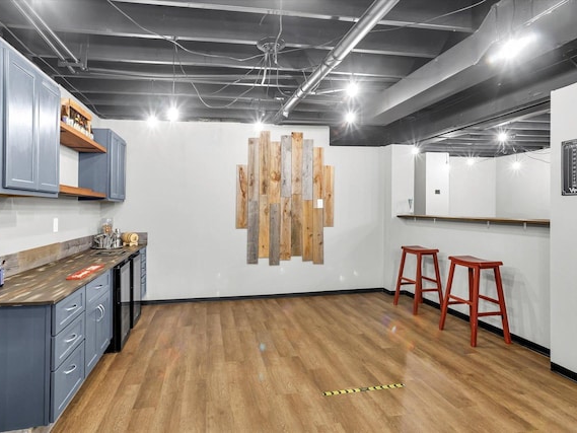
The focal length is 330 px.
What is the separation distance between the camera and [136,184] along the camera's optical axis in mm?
4667

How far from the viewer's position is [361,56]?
3.55 metres

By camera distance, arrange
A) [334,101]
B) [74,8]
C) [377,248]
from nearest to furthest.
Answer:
[74,8] → [334,101] → [377,248]

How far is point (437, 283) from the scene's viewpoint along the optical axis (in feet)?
14.2

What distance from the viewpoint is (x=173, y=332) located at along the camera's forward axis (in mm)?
3639

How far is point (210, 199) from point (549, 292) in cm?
407

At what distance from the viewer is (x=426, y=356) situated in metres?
3.13

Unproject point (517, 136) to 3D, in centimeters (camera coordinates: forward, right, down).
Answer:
(623, 416, -146)

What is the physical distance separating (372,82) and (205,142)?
2.43 m

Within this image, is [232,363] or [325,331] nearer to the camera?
[232,363]

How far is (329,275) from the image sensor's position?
17.5ft

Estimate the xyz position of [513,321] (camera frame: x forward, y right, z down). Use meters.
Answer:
(3.53, 2.31, 1.09)

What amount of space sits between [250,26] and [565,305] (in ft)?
11.4

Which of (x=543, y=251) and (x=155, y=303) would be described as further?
(x=155, y=303)

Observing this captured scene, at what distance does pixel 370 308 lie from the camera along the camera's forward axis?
181 inches

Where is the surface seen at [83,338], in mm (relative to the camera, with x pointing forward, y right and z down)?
(2336, -1463, 868)

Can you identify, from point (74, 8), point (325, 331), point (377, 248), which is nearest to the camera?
point (74, 8)

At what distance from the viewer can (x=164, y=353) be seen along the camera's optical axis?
10.2 feet

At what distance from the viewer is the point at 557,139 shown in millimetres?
2855

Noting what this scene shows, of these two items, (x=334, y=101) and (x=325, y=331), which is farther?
(x=334, y=101)

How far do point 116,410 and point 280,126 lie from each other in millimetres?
4113

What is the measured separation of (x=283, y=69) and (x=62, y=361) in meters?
3.02

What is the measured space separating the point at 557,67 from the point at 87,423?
182 inches
